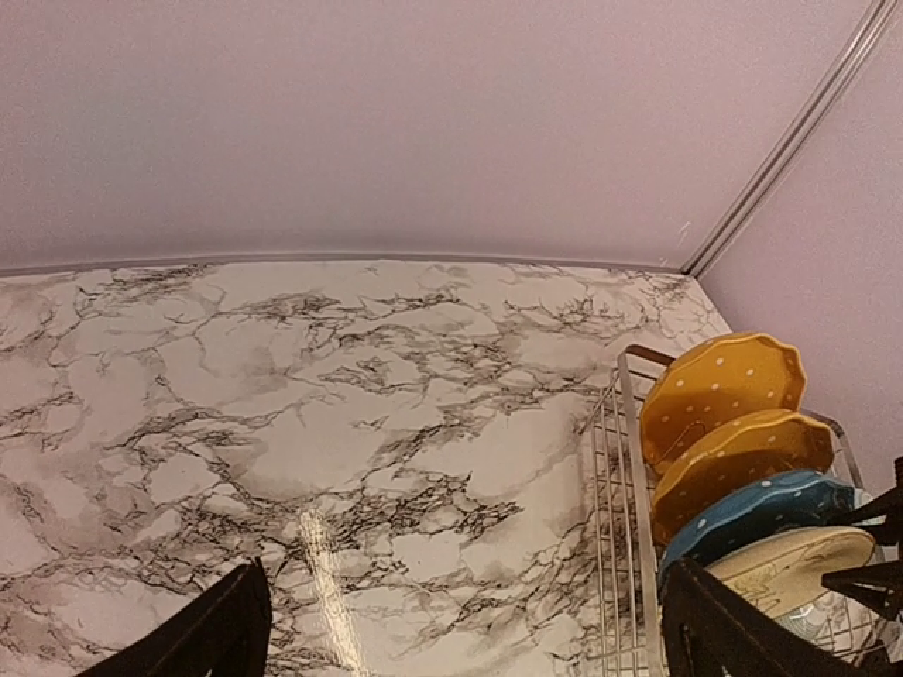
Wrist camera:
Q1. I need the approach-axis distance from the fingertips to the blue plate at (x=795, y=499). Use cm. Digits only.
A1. 15.2

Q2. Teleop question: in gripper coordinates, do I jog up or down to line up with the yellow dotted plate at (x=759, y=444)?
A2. down

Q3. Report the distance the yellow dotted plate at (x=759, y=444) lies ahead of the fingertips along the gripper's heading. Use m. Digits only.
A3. 0.219

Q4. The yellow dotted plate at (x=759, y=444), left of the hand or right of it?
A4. right

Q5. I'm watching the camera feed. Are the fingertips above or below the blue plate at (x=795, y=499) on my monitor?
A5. below

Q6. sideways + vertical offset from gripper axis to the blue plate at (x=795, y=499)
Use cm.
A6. right by 25.3 and down by 13.7

